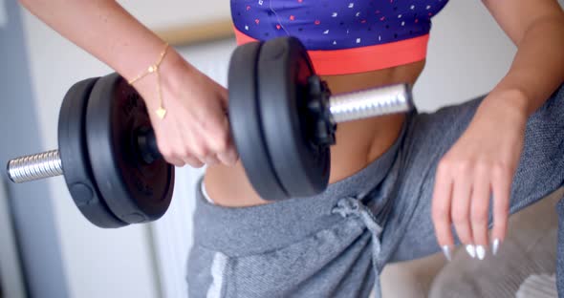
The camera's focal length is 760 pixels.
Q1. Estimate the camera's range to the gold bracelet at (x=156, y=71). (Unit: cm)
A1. The camera is 77.6 centimeters from the gold bracelet at (x=156, y=71).

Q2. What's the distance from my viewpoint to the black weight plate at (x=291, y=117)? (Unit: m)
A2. 0.712 meters or so.

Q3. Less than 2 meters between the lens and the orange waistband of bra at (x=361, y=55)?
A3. yes

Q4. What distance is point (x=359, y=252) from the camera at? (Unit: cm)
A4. Estimated at 105.1 centimeters.

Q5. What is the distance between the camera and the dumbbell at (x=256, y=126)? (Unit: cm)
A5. 71.5 centimeters or so.

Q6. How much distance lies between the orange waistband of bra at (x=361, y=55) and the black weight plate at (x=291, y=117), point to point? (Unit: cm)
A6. ~27.3 centimeters

